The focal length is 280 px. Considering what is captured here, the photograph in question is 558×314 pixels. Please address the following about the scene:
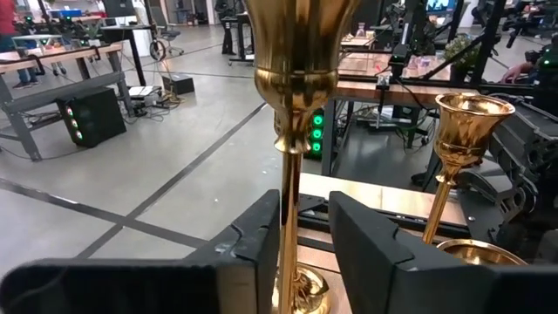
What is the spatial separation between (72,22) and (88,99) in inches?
40.51

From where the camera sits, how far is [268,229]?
0.248 ft

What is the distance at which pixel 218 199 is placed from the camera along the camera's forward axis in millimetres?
1958

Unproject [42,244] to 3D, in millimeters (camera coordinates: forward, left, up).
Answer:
(1628, 1390, -493)

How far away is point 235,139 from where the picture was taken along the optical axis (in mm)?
2753

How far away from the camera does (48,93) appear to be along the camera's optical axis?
2.447 m

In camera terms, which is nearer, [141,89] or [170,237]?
[170,237]

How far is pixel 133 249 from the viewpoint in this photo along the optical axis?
5.176ft

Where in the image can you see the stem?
(286, 235)

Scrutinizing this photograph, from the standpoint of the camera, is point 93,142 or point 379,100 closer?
point 379,100

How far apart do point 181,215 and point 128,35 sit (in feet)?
8.479

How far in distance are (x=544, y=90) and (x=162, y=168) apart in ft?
7.906

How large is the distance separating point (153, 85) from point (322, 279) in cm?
399.2

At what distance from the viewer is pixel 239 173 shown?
7.376ft

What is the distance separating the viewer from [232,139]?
275.5cm

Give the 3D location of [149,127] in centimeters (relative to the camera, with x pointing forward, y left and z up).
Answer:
(305.5, 142.7, 34.9)

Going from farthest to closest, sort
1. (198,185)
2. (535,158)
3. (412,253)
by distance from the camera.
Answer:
(198,185) > (535,158) > (412,253)

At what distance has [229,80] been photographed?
459.7 centimetres
